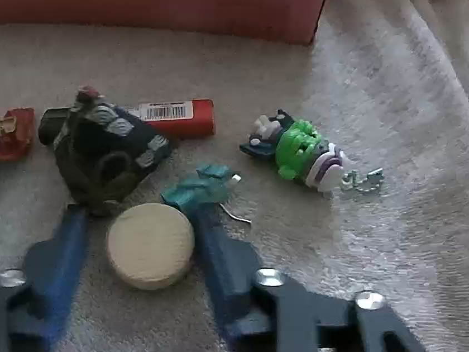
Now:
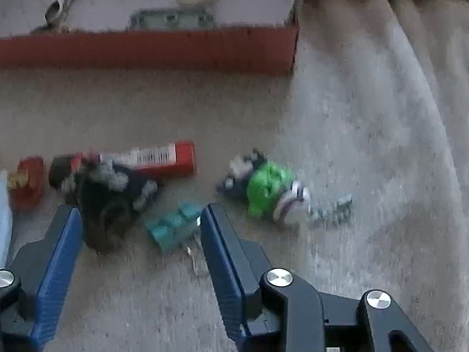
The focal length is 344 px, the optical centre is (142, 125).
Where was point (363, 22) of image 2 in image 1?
[380, 6]
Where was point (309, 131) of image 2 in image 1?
[333, 100]
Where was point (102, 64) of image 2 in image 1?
[107, 20]
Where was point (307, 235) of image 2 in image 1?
[340, 206]
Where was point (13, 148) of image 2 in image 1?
[0, 99]
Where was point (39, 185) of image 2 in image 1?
[28, 136]
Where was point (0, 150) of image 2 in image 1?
out of view
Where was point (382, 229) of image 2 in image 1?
[415, 204]
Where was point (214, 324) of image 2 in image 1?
hidden
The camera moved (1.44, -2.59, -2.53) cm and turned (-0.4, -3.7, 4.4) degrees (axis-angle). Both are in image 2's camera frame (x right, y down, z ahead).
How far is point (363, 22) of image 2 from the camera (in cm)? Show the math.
Match in image 1: (380, 6)
Lens distortion: too large to triangulate
Estimated depth ≈ 21.4 cm
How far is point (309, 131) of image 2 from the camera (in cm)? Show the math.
Match in image 1: (333, 100)
Lens distortion: too large to triangulate
Estimated depth ≈ 17.9 cm
